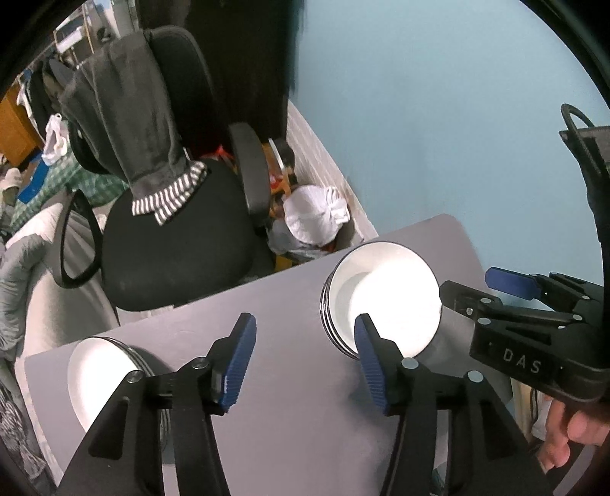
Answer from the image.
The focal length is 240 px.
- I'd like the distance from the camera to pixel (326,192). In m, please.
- Seen from the camera, pixel (326,192) lies at a depth of 0.695 m.
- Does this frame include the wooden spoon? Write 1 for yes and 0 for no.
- 0
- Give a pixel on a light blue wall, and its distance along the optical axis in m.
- (438,114), 0.288 m
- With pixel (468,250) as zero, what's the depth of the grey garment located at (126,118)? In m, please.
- The additional distance from the camera to the grey garment located at (126,118), beyond pixel (468,250), is 0.059 m.
